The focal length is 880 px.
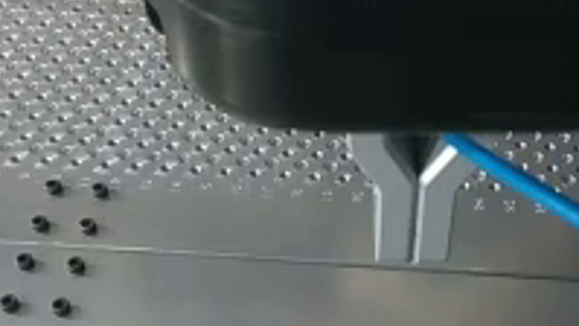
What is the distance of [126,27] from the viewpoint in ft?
2.291

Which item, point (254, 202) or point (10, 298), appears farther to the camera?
point (254, 202)

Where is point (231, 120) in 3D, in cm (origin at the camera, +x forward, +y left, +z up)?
(62.6, 4.1, 3.0)

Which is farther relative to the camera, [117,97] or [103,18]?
[103,18]

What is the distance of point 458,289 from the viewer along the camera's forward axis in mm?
525

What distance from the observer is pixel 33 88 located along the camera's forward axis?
2.147 feet

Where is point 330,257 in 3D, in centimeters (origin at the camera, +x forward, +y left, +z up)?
(54.3, -2.5, -5.8)

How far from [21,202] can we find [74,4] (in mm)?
204

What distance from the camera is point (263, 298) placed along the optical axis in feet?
1.723

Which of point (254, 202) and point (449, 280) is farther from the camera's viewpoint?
point (254, 202)

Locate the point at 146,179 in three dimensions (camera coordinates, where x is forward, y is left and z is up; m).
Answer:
(0.591, 0.094, -0.011)

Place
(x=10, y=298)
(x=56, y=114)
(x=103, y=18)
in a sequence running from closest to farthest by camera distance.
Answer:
(x=10, y=298)
(x=56, y=114)
(x=103, y=18)

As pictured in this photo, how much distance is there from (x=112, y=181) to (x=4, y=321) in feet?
0.381

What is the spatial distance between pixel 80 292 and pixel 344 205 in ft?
0.565

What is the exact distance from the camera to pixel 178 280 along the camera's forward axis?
53.6 cm

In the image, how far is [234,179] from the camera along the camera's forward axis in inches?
23.20

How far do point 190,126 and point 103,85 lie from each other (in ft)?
0.257

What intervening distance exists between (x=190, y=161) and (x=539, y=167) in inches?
9.30

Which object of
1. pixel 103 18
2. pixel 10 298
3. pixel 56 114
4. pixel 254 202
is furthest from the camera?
pixel 103 18

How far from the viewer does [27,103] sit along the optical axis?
2.111 ft

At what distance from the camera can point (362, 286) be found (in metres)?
0.528

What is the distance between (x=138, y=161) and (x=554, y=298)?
11.22 inches

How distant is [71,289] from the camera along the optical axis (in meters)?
0.534
